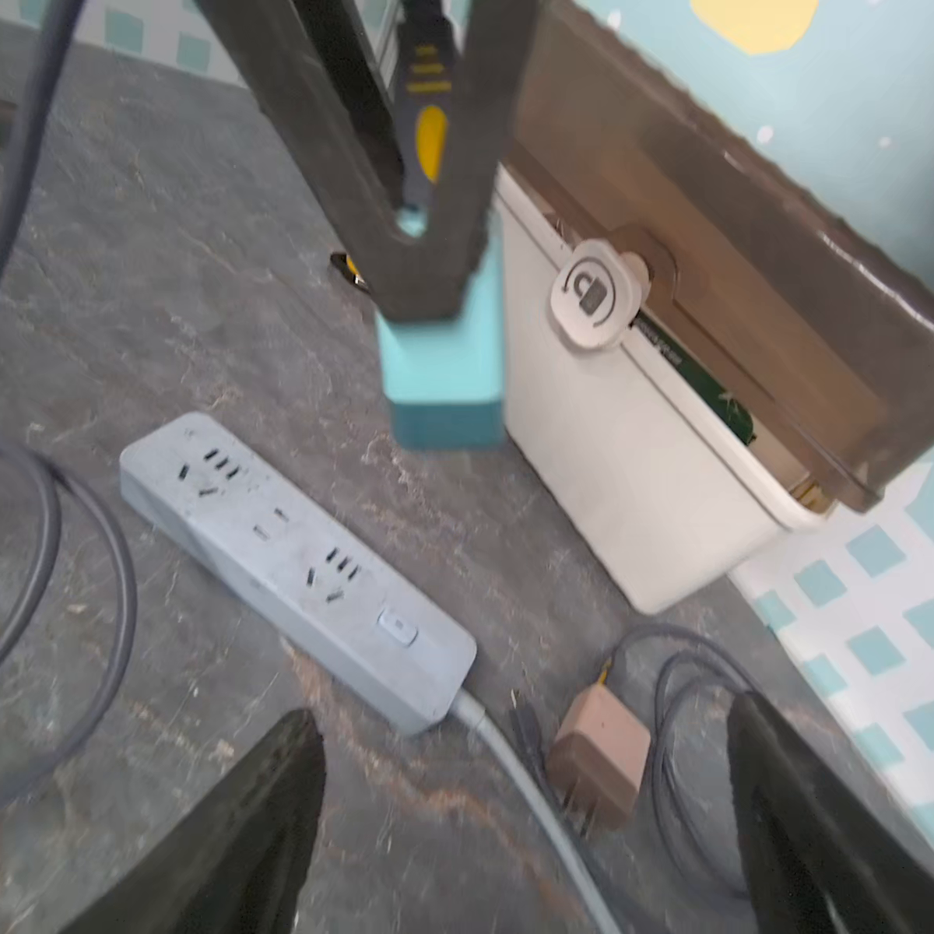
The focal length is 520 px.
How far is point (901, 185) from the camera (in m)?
0.36
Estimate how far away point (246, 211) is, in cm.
40.5
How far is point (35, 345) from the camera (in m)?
0.26
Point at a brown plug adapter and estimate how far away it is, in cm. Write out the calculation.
Position in the image: (599, 764)
Edge pixels: (552, 788), (643, 725)
Span in the image = √((643 − 552)² + (788 − 725)²) = 111 px
Actual span ≈ 5.5 cm
Depth = focal length × actual span ÷ span in the image = 520 × 5.5 ÷ 111 = 25.8 cm
